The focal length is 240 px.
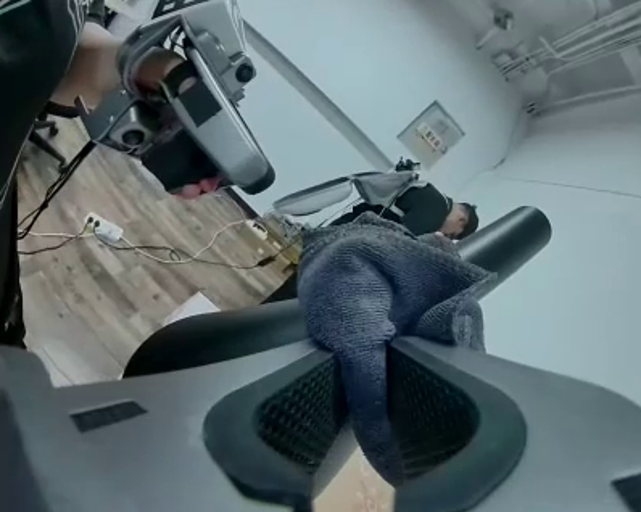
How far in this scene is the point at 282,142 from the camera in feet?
7.839

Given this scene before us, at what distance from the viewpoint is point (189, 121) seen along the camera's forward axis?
13.5cm

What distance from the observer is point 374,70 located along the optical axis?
190.0 cm

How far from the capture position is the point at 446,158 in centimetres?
211.3

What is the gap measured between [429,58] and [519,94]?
42.66 inches

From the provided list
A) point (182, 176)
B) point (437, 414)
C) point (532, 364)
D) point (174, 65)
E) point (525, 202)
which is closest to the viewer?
point (437, 414)

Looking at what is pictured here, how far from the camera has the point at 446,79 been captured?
5.875 ft

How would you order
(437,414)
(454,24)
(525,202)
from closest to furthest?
(437,414)
(525,202)
(454,24)

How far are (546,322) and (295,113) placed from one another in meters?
2.629

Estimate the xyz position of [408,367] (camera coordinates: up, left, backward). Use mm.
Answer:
(-42, -30, -82)

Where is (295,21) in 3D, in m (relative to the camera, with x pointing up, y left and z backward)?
(2.335, 0.367, -1.814)

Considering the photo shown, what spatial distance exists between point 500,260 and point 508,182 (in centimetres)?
222.0

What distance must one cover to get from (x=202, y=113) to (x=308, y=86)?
2.554m

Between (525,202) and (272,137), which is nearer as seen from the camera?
(525,202)

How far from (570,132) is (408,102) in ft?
5.082

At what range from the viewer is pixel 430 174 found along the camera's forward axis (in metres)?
2.216

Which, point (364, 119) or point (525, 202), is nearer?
point (525, 202)

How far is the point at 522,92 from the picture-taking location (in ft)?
5.310

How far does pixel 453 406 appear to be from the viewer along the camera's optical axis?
0.065 meters

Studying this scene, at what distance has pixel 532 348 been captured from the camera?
0.792m

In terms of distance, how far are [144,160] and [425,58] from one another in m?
2.673

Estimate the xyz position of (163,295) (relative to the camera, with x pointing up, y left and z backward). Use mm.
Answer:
(-250, 921, -1363)

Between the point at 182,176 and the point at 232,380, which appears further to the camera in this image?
the point at 182,176
